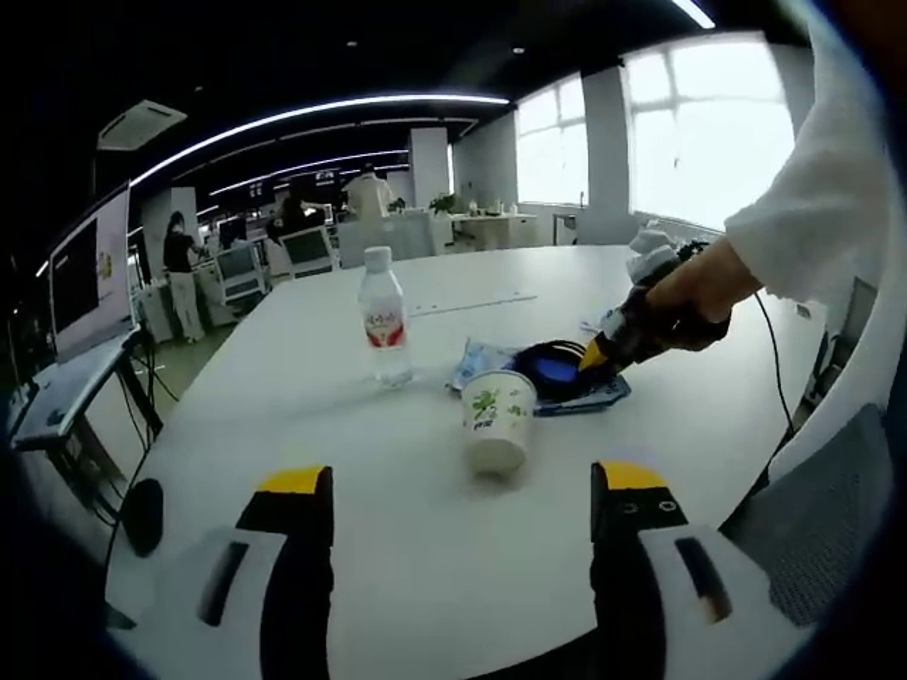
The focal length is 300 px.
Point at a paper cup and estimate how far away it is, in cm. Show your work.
Location: (499, 397)
Edge pixels: (464, 422), (530, 422)
Size in pixels = 530 - 464 = 66 px
Real size ≈ 5.7 cm
Distance from the camera = focal length · real size / size in pixels = 300 · 5.7 / 66 = 25.9 cm
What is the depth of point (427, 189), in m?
5.577
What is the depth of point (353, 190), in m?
2.577
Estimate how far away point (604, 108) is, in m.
2.190
